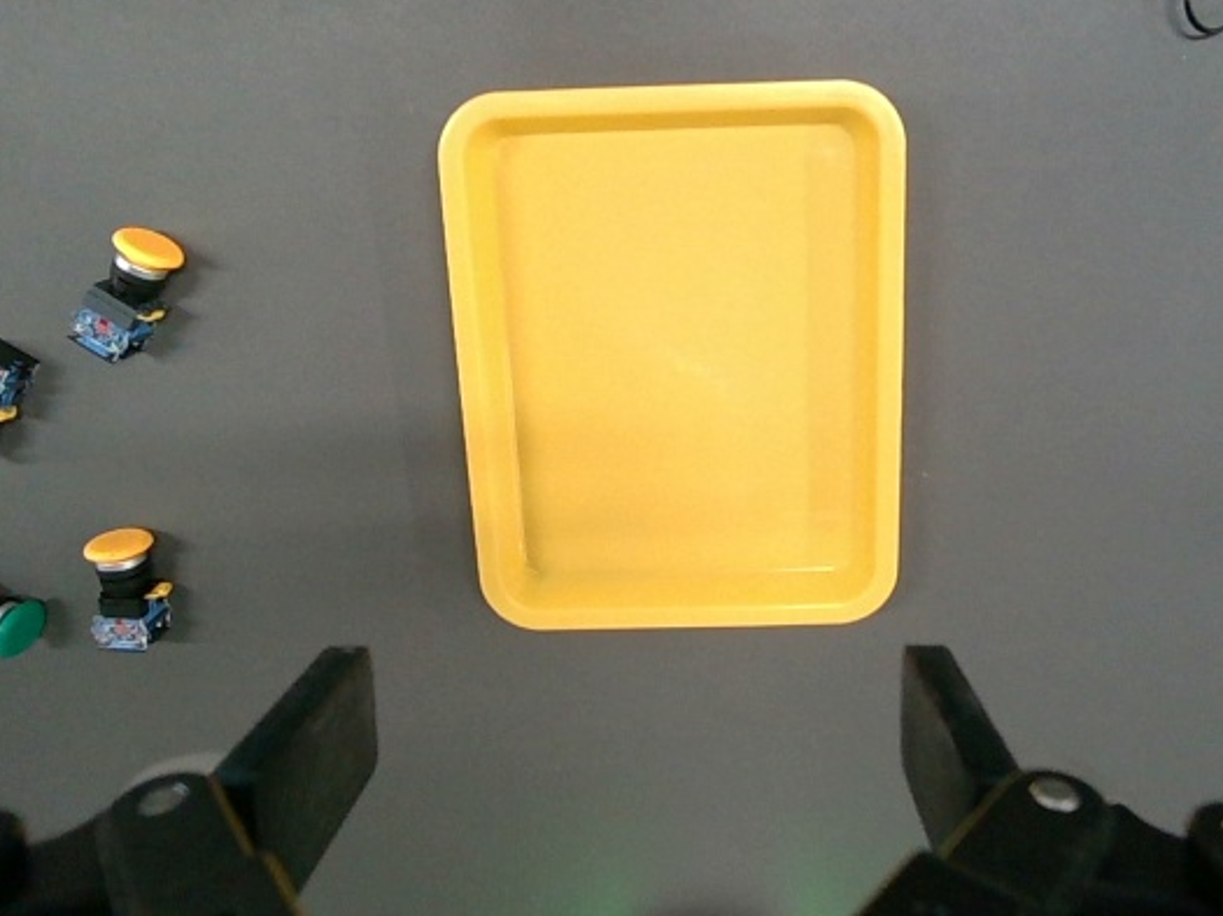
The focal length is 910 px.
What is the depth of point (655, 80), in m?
0.530
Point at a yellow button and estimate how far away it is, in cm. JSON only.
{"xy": [147, 250], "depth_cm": 53.7}
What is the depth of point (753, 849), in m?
0.648
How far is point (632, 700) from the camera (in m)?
0.624
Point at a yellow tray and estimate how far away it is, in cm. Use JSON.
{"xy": [676, 257], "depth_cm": 55.1}
